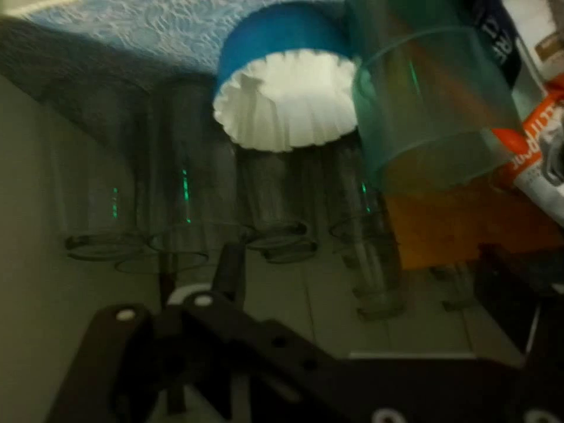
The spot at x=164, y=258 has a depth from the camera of 41.4 cm.
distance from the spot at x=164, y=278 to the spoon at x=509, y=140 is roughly 41.4 cm
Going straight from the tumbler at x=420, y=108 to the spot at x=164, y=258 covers 28.6 cm.
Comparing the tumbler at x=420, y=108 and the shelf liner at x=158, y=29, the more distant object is the shelf liner.
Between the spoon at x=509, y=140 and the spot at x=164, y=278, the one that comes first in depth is the spoon at x=509, y=140.
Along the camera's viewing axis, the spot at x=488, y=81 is 21.7 cm out.
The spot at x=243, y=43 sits 29.2 cm from the camera.
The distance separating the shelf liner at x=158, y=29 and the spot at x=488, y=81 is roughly 21.8 cm.
